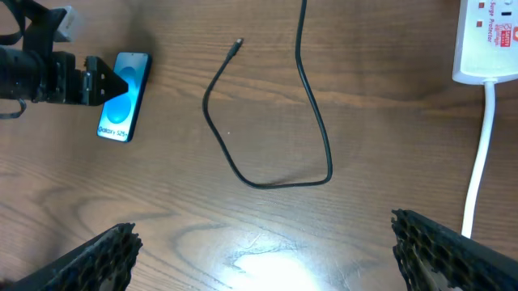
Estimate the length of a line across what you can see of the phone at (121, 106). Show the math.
True span ≈ 15.2 cm
Edge pixels: (113, 139), (135, 53)
Span in the image = sqrt((135 - 113)^2 + (139 - 53)^2) = 89 px
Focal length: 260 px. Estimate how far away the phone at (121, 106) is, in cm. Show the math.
Distance = focal length * true span / span in the image = 260 * 15.2 / 89 = 44.4 cm
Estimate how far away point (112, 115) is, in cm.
44.5
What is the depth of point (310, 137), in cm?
34.5
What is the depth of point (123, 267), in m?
0.092
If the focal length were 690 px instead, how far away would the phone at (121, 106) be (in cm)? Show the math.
Distance = focal length * true span / span in the image = 690 * 15.2 / 89 = 117.8 cm
